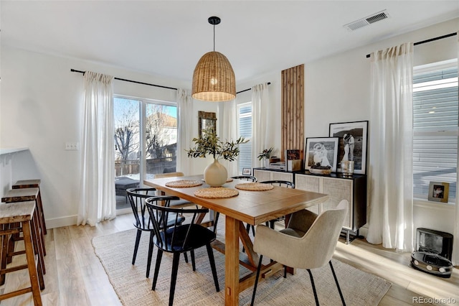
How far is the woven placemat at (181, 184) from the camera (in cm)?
238.9
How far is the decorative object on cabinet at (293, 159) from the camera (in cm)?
354.4
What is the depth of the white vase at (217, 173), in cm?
225.6
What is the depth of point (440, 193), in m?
2.465
